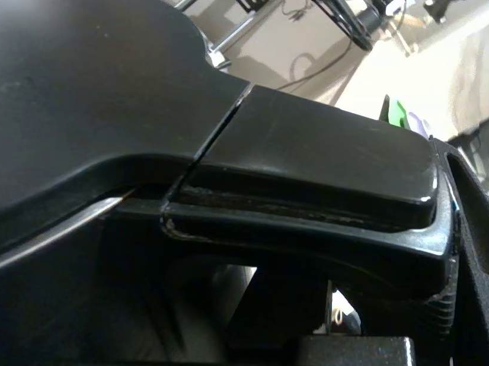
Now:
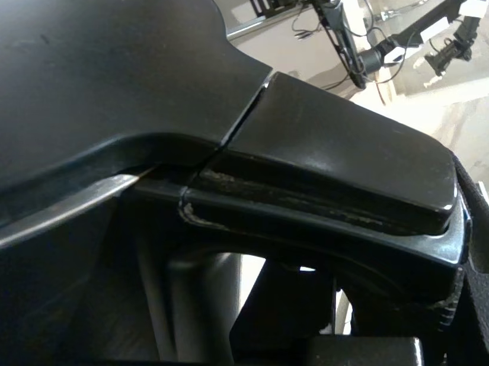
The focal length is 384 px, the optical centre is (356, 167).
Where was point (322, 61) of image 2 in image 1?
[324, 36]
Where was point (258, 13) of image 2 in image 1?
[247, 9]
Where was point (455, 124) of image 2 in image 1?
[474, 56]
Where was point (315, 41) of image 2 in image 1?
[310, 18]
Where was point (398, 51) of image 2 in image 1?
[397, 2]
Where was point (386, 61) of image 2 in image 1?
[388, 14]
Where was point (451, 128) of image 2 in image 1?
[471, 62]
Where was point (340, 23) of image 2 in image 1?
out of view
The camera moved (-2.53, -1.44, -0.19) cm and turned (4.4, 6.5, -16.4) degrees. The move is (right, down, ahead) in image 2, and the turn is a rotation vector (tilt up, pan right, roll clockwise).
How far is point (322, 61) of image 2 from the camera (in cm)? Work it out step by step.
Match in image 1: (324, 36)
Lens distortion: small
With the camera's turn undone = (324, 36) rotated by (-4.4, -6.5, 16.4) degrees = (315, 57)
Shift in x = 315 - 322 = -7 px, too small to triangulate
Estimated depth ≈ 143.0 cm
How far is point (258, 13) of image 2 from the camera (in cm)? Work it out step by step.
Match in image 1: (247, 9)
Lens distortion: small
With the camera's turn undone = (247, 9) rotated by (-4.4, -6.5, 16.4) degrees = (249, 8)
Shift in x = 249 - 258 = -9 px, too small to triangulate
Estimated depth ≈ 110.5 cm
